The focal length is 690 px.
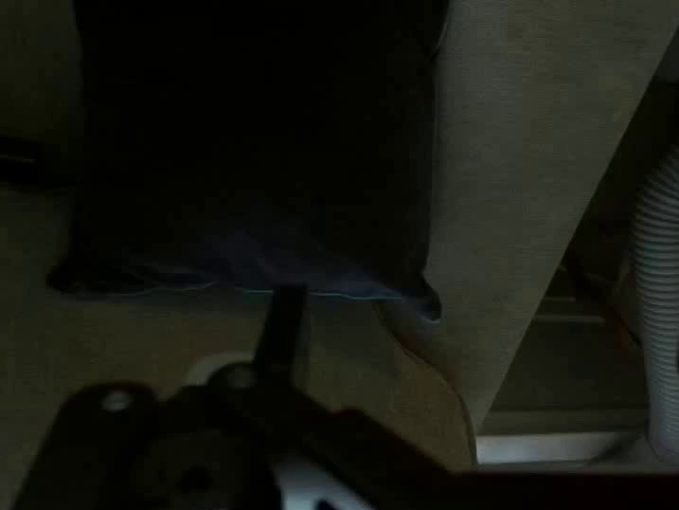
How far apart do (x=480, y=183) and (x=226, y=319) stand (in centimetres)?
33.2

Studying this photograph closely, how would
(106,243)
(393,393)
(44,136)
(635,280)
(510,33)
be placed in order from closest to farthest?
(510,33) → (106,243) → (393,393) → (44,136) → (635,280)

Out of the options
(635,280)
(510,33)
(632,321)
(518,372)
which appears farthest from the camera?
(518,372)

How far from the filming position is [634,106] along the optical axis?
767mm

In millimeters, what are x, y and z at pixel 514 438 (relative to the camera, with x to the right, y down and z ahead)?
(358, 374, 1417)

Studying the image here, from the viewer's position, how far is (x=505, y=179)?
790mm

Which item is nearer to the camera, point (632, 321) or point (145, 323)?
point (145, 323)

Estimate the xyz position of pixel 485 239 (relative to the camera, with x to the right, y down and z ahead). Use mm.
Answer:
(176, -19, 830)

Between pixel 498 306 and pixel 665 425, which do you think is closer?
pixel 498 306

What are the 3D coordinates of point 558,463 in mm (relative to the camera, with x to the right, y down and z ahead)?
(467, 443, 1477)

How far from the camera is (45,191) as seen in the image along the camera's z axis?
0.93 meters

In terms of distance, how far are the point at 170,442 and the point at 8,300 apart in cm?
74.2

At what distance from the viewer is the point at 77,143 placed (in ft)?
3.02

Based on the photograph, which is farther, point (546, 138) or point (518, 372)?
point (518, 372)

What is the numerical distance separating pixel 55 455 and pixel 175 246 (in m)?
0.66

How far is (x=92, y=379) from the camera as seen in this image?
2.398 feet

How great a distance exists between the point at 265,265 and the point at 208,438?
2.073ft

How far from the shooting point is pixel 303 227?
0.72m

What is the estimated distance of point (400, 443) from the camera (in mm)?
92

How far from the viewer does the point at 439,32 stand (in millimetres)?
726

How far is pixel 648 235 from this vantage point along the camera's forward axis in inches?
42.53

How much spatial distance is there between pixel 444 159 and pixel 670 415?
746 mm

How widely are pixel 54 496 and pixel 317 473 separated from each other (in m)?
0.03
